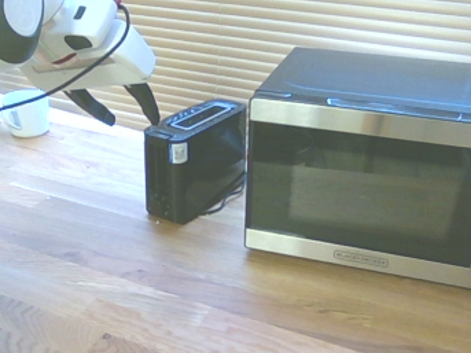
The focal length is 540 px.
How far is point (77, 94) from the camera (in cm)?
76.8
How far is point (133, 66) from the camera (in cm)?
65.9
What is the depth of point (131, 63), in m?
0.654
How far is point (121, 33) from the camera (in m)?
0.640
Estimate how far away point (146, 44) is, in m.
0.668
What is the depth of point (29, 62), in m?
0.717
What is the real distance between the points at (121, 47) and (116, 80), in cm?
7.1
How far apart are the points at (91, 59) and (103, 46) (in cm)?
5.4
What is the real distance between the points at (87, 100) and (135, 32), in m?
0.163
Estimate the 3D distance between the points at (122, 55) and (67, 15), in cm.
7.5
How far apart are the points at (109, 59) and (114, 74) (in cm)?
2.5
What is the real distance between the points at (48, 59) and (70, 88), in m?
0.106
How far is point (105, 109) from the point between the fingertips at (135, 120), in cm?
4.8
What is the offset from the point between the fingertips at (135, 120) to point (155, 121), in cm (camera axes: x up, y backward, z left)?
-0.8, 3.3, -3.5
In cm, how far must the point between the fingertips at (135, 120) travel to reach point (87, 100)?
7.5
